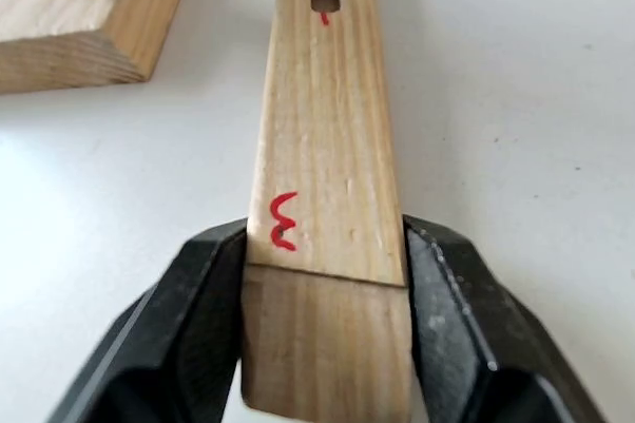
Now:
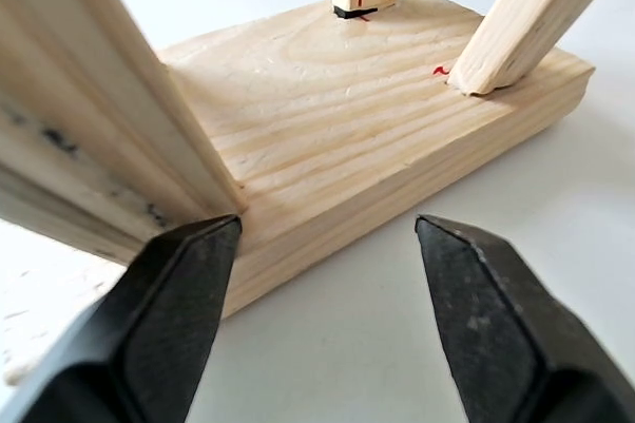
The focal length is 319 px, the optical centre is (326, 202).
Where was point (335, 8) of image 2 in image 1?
out of view
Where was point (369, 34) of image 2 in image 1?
out of view
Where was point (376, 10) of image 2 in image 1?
out of view
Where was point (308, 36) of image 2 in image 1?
out of view
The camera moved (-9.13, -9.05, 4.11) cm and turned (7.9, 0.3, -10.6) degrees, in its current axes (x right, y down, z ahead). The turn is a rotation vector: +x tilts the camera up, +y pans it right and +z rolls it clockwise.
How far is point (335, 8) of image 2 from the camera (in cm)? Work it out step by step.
In image 1: out of view, so can't triangulate
Estimated depth ≈ 19.6 cm
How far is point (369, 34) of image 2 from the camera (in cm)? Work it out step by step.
In image 1: out of view, so can't triangulate
Estimated depth ≈ 17.8 cm
